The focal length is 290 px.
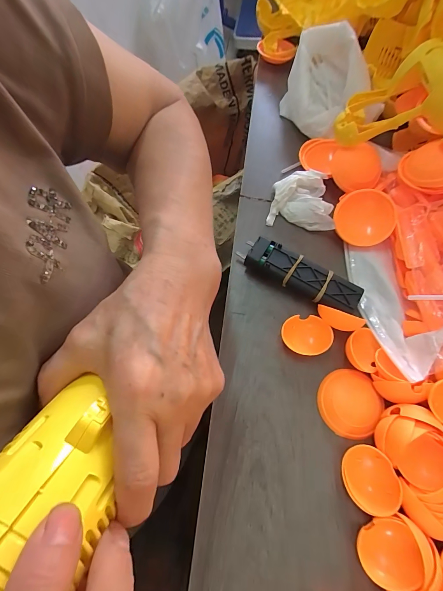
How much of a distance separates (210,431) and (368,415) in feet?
0.42

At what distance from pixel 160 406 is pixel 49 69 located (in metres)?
0.19

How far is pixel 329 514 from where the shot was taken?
0.723 ft

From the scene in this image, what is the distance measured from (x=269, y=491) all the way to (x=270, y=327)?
0.13 metres

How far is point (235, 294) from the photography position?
28.8cm

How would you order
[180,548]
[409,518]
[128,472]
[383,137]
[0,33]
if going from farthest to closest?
[383,137] → [180,548] → [409,518] → [0,33] → [128,472]

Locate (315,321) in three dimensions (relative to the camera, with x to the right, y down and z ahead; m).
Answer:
(0.085, 0.023, 0.261)

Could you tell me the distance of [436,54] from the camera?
0.26m

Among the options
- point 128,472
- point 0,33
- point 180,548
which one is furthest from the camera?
point 180,548

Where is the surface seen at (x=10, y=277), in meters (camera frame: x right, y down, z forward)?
(-0.095, -0.008, 0.131)

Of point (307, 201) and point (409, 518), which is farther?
point (307, 201)

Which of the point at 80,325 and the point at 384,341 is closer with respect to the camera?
the point at 80,325

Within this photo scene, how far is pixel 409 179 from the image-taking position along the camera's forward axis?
0.923 feet

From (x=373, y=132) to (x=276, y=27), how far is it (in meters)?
0.26

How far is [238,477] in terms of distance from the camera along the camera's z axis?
230mm

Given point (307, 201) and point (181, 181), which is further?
point (307, 201)

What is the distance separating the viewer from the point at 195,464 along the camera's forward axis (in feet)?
1.12

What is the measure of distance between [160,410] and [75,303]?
0.249 ft

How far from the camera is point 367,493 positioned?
20.9 cm

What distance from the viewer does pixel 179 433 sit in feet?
0.47

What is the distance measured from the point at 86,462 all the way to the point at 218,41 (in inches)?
63.74

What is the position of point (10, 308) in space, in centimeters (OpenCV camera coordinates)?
(-9.6, 0.6, 13.3)

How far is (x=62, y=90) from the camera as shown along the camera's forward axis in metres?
0.17
